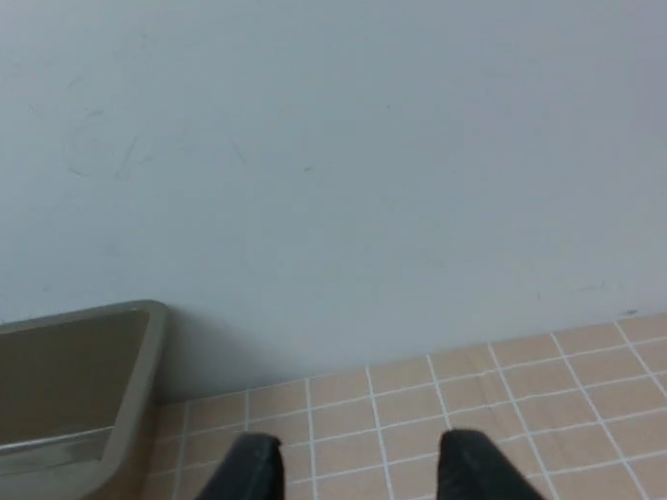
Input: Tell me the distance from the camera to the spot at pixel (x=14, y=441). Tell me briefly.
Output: Around 68.2 centimetres.
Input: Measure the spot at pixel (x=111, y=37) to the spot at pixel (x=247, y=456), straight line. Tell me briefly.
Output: Around 51.8 centimetres, point to point.
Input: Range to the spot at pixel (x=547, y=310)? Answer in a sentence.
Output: The camera is 68.1 centimetres from the spot at pixel (x=547, y=310).
